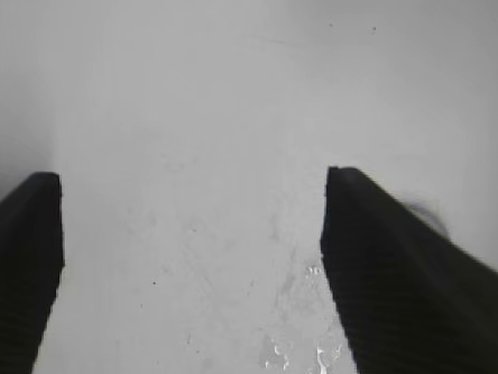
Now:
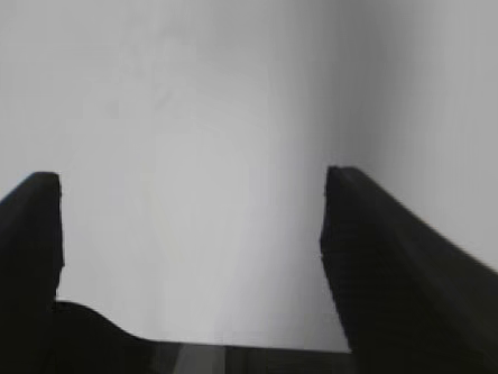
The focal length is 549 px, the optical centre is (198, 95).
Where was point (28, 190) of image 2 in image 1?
on the gripper
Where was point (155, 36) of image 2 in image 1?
out of view
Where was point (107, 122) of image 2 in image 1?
out of view
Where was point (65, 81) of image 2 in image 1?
out of view
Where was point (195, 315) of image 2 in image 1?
out of view
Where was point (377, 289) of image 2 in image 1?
on the gripper
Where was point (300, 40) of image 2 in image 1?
out of view
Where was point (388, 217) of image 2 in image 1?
on the gripper
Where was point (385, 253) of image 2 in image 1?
on the gripper
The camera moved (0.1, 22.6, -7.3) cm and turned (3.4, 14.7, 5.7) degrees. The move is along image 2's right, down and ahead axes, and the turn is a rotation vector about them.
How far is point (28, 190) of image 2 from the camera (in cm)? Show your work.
In image 1: it moves with the camera, so can't triangulate
Depth: about 10.5 cm
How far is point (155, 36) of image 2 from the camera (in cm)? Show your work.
In image 1: out of view, so can't triangulate
Depth: about 36.7 cm
